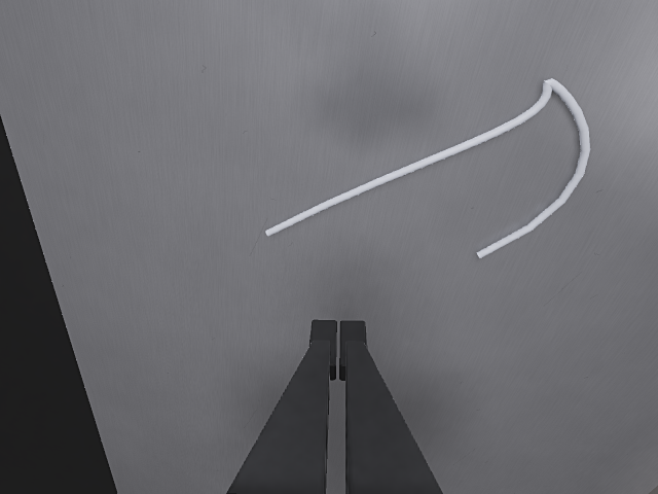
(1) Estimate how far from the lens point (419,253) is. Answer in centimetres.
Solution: 25.0 cm.
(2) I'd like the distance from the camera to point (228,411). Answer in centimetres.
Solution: 35.9 cm.
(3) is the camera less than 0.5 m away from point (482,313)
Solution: Yes.
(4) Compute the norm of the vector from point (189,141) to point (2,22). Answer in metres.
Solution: 0.104 m.
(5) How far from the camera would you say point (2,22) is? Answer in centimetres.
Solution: 20.2 cm.
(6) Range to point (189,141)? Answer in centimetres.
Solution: 22.6 cm.
